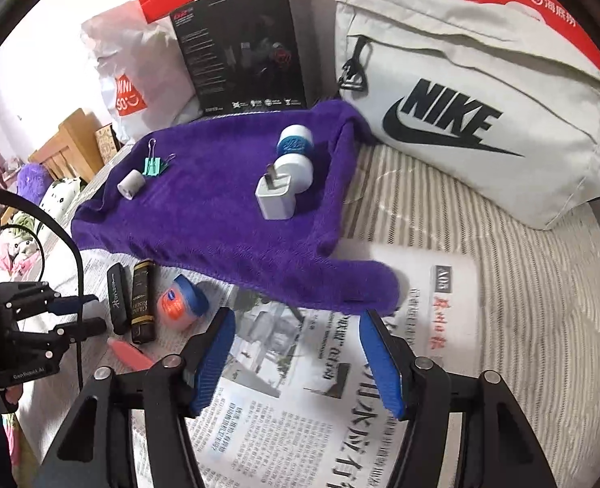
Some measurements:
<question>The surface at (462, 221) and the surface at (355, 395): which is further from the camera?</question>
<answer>the surface at (462, 221)</answer>
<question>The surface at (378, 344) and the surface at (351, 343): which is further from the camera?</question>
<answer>the surface at (351, 343)</answer>
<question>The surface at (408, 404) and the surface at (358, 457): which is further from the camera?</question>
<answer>the surface at (358, 457)</answer>
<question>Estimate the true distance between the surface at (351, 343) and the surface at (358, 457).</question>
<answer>about 7.3 cm</answer>
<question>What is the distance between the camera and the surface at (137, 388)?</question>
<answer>about 5.8 cm</answer>
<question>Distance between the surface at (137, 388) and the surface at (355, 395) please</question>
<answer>about 11.5 cm</answer>
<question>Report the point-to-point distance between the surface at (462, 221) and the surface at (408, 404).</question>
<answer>about 18.3 cm</answer>
